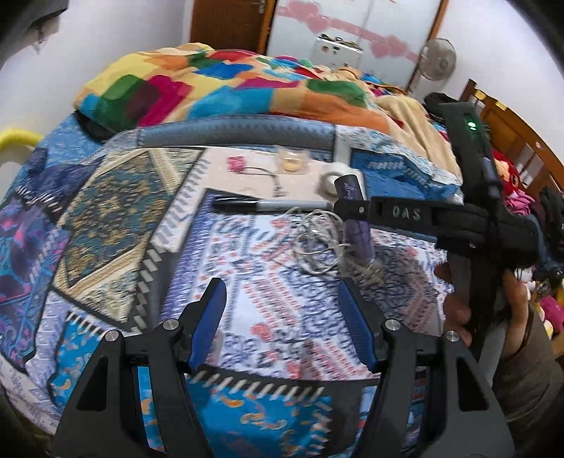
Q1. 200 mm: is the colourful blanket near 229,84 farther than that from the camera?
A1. yes

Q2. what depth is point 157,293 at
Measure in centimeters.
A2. 15.0 cm

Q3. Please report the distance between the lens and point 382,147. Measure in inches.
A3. 13.5 in

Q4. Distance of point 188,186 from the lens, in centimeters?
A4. 22.1 cm

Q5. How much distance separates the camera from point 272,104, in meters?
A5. 0.331 m

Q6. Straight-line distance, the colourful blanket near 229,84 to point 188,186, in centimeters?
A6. 33.7 cm

